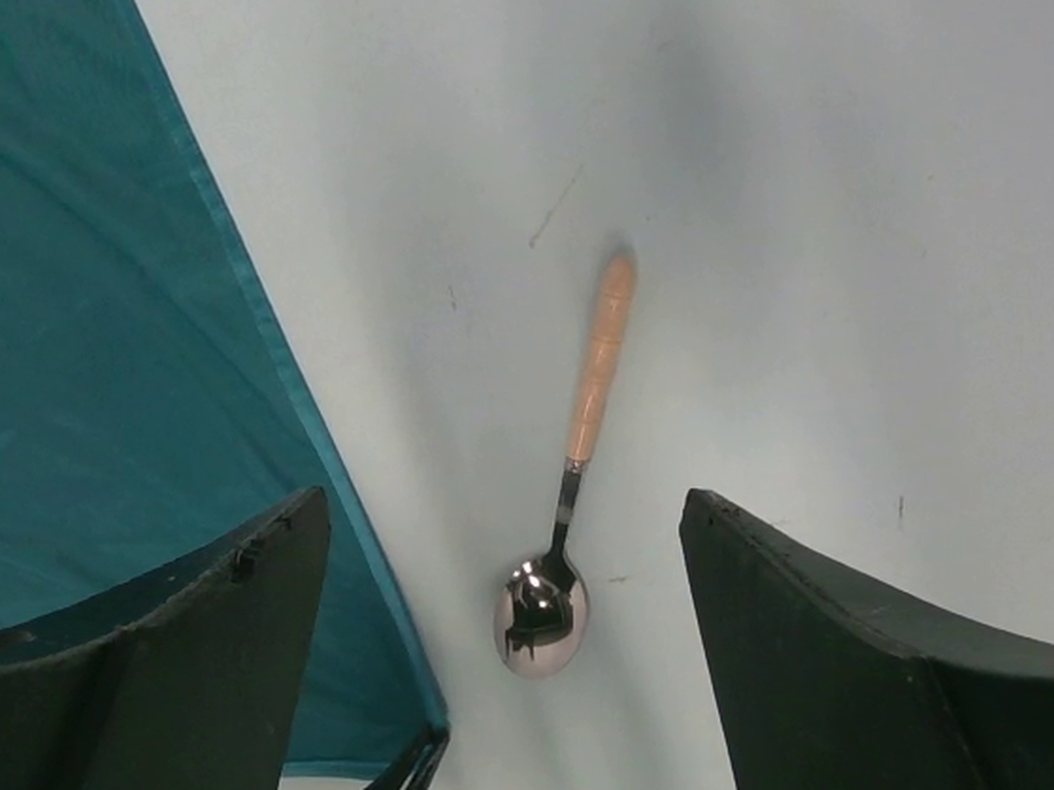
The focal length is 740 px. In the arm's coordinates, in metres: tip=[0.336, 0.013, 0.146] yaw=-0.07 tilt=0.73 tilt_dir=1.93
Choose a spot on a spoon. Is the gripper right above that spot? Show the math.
Spoon: at (592, 378)
Spot straight below the gripper: (632, 382)
Error right in the picture ≈ -0.014 m
Error up in the picture ≈ 0.001 m
Picture right, in the arm's axes = (cos(yaw), sin(yaw)) = (cos(-0.07), sin(-0.07)) = (0.998, -0.070)
Picture up, in the arm's axes = (-sin(yaw), cos(yaw)) = (0.070, 0.998)
Move = error right × picture right + error up × picture up = -0.014 × (0.998, -0.070) + 0.001 × (0.070, 0.998) = (-0.014, 0.002) m
Goal = tip + move = (0.336, 0.013) + (-0.014, 0.002) = (0.322, 0.015) m
Length of the move = √((-0.014)² + 0.002²) = 0.014 m
Lined up (within 0.02 m)? 0.014 < 0.02, so yes
